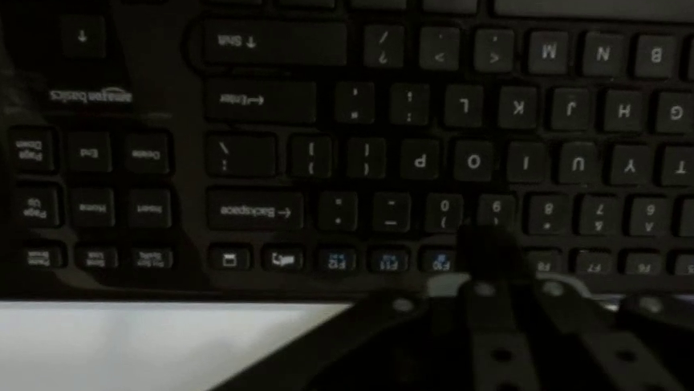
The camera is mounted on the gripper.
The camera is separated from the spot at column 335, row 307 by 24.3 centimetres.
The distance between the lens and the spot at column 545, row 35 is 19.8 centimetres.
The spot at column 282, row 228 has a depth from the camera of 21.0 centimetres.
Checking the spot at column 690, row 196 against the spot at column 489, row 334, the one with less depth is the spot at column 489, row 334.
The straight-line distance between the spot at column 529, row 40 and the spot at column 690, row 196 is 8.4 centimetres.
